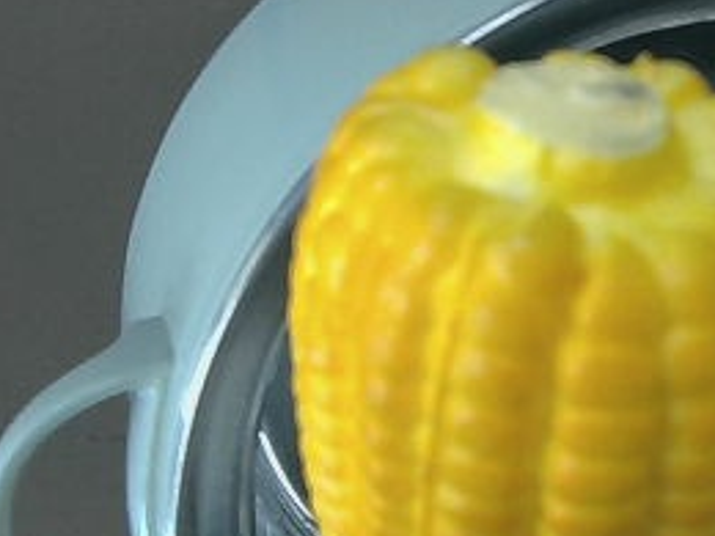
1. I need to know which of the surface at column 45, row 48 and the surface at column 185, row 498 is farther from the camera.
The surface at column 45, row 48 is deeper.
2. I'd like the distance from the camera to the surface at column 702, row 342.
10.8cm or so.
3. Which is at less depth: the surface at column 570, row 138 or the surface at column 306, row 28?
It's the surface at column 570, row 138.
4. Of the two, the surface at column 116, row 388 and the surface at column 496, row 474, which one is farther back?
I think the surface at column 116, row 388.
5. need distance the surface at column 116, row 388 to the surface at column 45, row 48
Around 12.6cm.
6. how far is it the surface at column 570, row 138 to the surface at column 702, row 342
Roughly 2.1cm.
